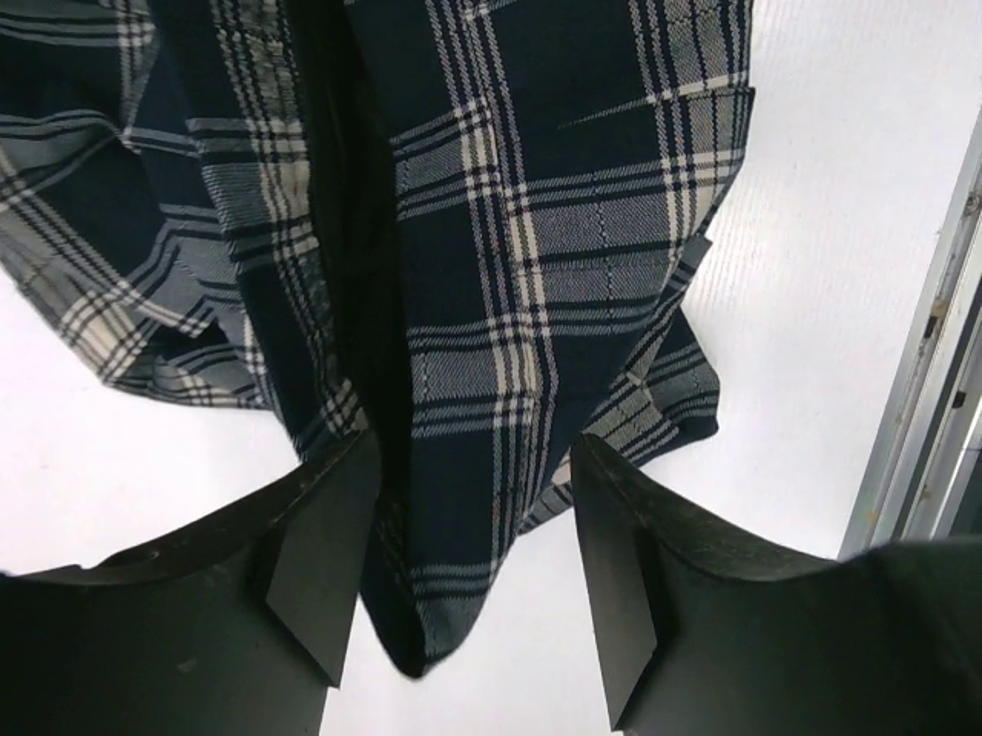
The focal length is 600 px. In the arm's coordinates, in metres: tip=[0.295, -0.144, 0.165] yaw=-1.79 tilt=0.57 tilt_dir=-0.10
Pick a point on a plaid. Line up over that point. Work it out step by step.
Plaid: at (568, 134)
Going straight down, the gripper lands at: (485, 390)
Gap right in the picture ≈ 0.025 m
Gap up in the picture ≈ 0.076 m
Picture right, in the arm's axes = (cos(yaw), sin(yaw)) = (cos(-1.79), sin(-1.79)) = (-0.217, -0.976)
Picture up, in the arm's axes = (-sin(yaw), cos(yaw)) = (0.976, -0.217)
Move = gap right × picture right + gap up × picture up = 0.025 × (-0.217, -0.976) + 0.076 × (0.976, -0.217) = (0.069, -0.041) m
New position = tip + move = (0.295, -0.144) + (0.069, -0.041) = (0.364, -0.185) m
Distance to move = √(0.069² + (-0.041)²) = 0.080 m
Lined up before moving (within 0.02 m)? 0.080 ≥ 0.02, so no
